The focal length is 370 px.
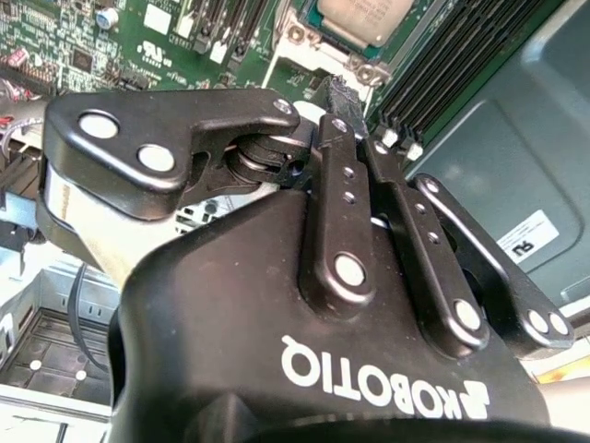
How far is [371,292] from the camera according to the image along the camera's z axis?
0.06 meters

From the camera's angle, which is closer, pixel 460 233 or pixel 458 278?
pixel 458 278

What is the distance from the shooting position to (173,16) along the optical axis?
0.20 metres

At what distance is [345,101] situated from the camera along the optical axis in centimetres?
13.5

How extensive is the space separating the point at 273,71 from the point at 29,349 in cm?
25.6

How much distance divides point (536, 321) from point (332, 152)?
6.2 cm

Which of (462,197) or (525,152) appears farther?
(462,197)

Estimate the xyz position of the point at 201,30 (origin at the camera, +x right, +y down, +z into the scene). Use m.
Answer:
(-0.049, -0.100, 0.193)

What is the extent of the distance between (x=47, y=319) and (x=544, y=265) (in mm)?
320

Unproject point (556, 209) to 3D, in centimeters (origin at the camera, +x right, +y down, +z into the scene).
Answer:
(11.0, -0.4, 15.2)

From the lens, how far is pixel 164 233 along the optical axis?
0.07m

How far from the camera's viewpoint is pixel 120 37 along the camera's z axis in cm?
21.1

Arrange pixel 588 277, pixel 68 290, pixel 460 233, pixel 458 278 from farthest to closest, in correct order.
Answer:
pixel 68 290 > pixel 588 277 > pixel 460 233 > pixel 458 278

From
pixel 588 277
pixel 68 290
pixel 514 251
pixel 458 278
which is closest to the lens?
pixel 458 278

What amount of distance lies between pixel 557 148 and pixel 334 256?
0.15 metres

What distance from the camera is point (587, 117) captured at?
0.16 meters

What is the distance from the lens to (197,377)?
0.05 meters

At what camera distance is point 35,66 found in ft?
0.74

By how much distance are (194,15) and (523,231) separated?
194mm

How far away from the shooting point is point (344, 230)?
0.07 meters

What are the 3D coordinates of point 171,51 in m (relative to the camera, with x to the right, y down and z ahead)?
(-0.072, -0.100, 0.215)

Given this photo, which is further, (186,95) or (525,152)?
(525,152)

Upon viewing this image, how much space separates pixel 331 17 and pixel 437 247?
0.16 m
